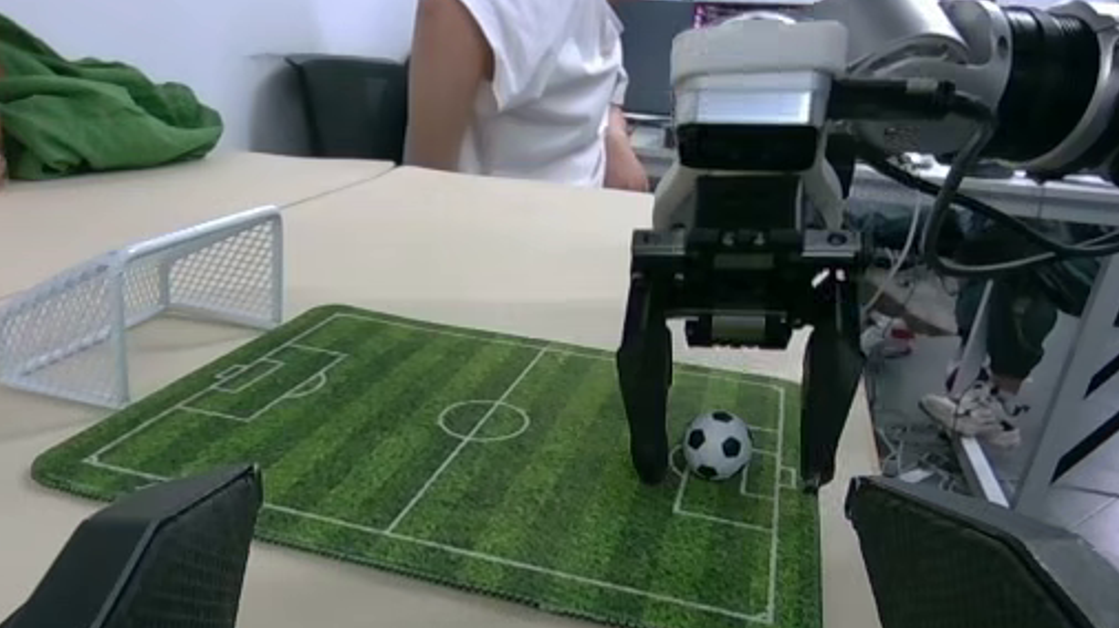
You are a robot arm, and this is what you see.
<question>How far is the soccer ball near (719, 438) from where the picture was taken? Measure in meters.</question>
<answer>It's 0.284 m away.</answer>
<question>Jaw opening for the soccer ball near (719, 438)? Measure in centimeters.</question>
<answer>The soccer ball near (719, 438): about 2.2 cm.</answer>
